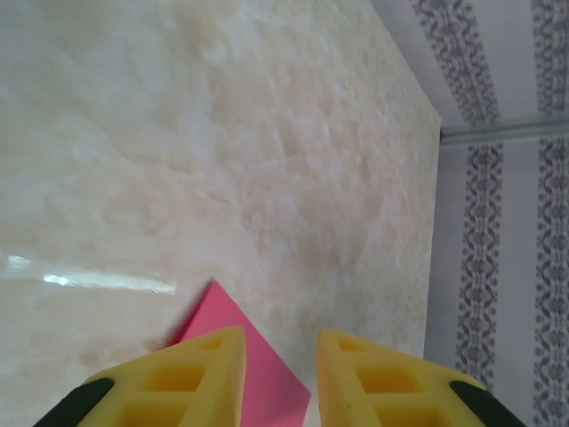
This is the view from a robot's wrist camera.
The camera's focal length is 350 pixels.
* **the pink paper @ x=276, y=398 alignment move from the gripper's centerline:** Left: 0 cm and down: 21 cm.
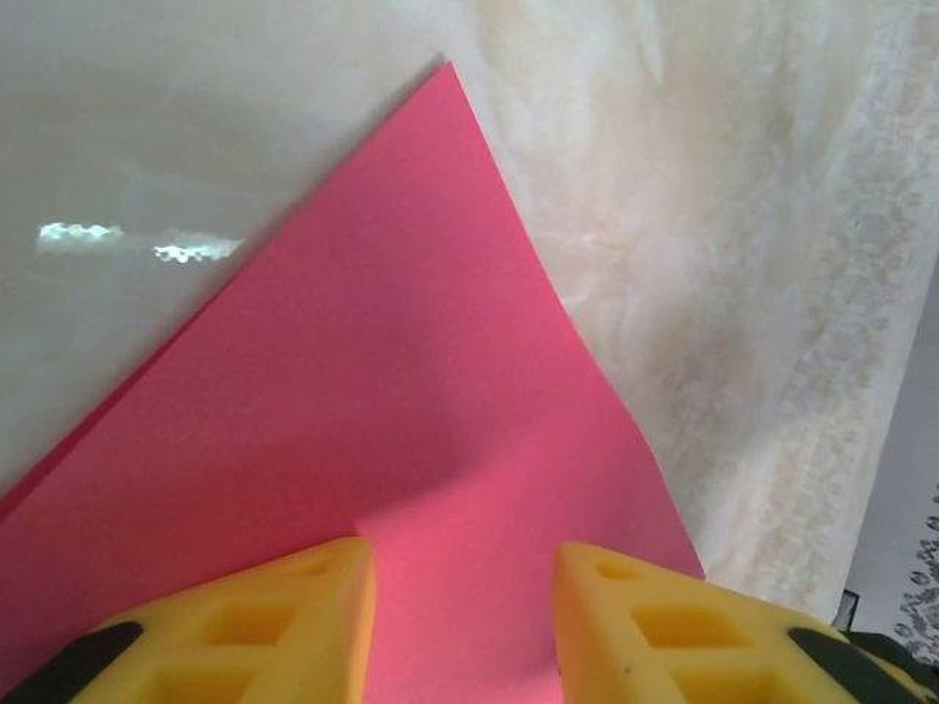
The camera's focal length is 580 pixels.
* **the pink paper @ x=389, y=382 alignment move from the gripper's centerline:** Left: 1 cm and up: 3 cm.
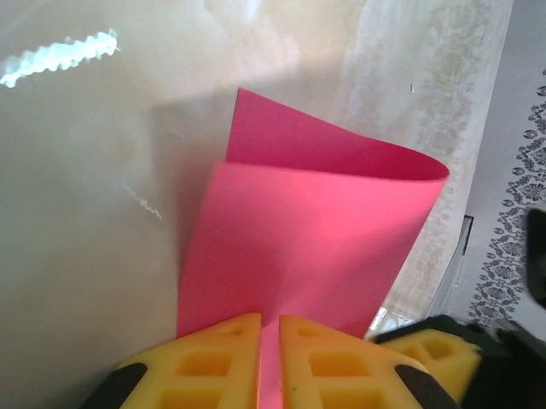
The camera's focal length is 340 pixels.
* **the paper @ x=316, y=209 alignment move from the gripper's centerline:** Right: 1 cm and up: 3 cm.
